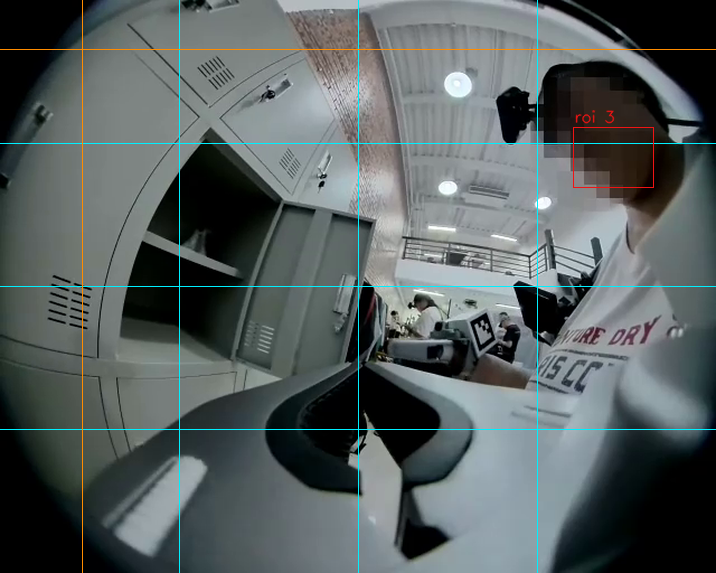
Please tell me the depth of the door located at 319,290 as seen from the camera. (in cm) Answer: 37.8 centimeters.
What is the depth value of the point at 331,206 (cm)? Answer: 61.9 centimeters.
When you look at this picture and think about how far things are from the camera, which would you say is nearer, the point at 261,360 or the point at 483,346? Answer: The point at 483,346.
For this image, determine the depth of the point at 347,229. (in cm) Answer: 40.6 centimeters.
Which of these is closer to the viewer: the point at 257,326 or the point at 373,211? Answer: The point at 257,326.
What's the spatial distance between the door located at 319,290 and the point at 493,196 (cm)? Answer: 633.9 centimeters.
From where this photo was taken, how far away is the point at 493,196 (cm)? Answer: 407.6 centimeters.
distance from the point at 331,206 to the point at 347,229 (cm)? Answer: 28.1 centimeters.
